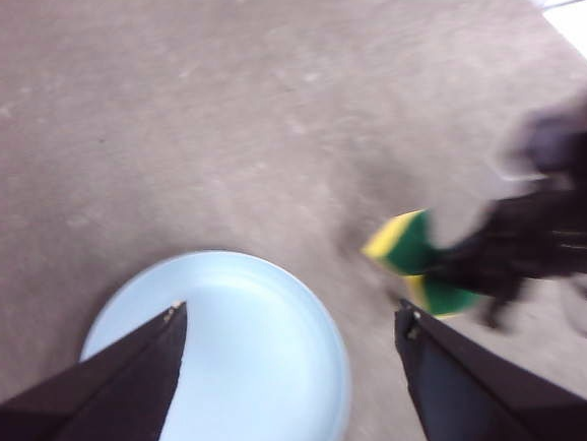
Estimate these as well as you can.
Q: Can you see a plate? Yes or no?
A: Yes.
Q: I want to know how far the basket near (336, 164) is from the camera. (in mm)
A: I don't see the basket anywhere in the frame.
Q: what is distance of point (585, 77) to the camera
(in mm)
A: 780mm from the camera.
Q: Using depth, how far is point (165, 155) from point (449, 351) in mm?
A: 407mm or so.
